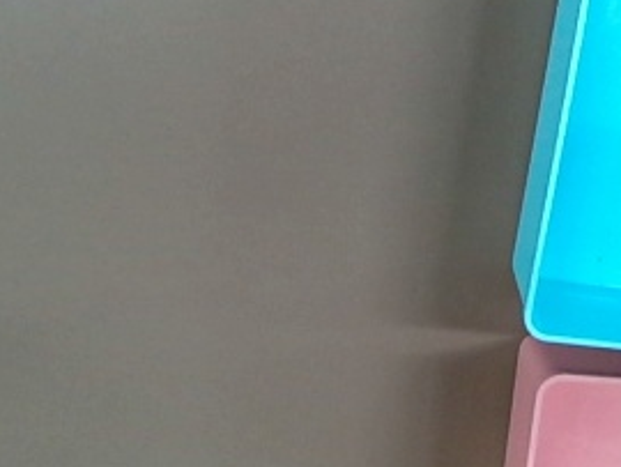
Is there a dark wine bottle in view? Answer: no
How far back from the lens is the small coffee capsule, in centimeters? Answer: small coffee capsule not found
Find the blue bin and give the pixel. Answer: 557,77
